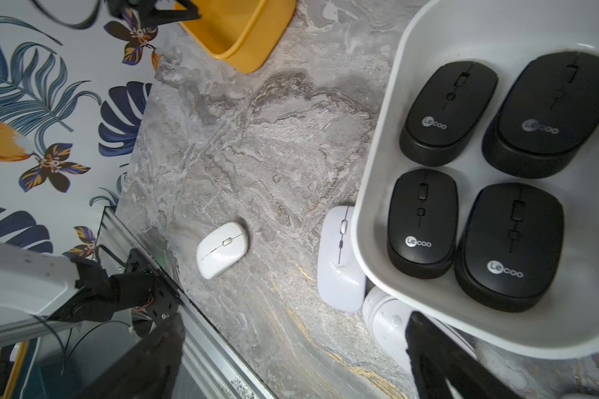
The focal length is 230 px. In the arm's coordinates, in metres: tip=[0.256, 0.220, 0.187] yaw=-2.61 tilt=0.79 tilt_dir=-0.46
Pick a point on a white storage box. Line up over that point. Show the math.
White storage box: pixel (373, 175)
Spot straight below the gripper: (377, 273)
Error right in the image ≈ 0.011 m
Error up in the image ≈ 0.088 m
Image right, in the arm's axes = (cos(yaw), sin(yaw)) = (cos(-2.61), sin(-2.61)) = (-0.862, -0.507)
Image up, in the arm's axes = (-sin(yaw), cos(yaw)) = (0.507, -0.862)
Move = error right × image right + error up × image up = 0.011 × (-0.862, -0.507) + 0.088 × (0.507, -0.862) = (0.035, -0.081) m
New position = tip + move = (0.256, 0.220) + (0.035, -0.081) = (0.291, 0.139) m
Distance to move = √(0.035² + (-0.081)²) = 0.088 m
Lined up already (within 0.02 m)? 0.088 ≥ 0.02, so no
